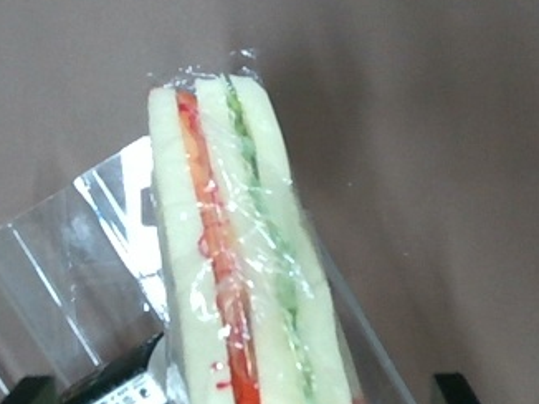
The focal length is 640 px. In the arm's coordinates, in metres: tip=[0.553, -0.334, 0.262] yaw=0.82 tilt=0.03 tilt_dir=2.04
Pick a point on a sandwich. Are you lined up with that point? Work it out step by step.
Sandwich: pixel (237, 277)
Where the gripper would land: (256, 333)
Error right in the image ≈ -0.007 m
Error up in the image ≈ 0.013 m
Image right, in the arm's axes = (cos(yaw), sin(yaw)) = (cos(0.82), sin(0.82)) = (0.682, 0.731)
Image up, in the arm's axes = (-sin(yaw), cos(yaw)) = (-0.731, 0.682)
Move = error right × image right + error up × image up = -0.007 × (0.682, 0.731) + 0.013 × (-0.731, 0.682) = (-0.014, 0.004) m
Goal = tip + move = (0.553, -0.334) + (-0.014, 0.004) = (0.539, -0.330) m
Distance to move = √((-0.014)² + 0.004²) = 0.015 m
Lined up (within 0.02 m)? 0.015 < 0.02, so yes
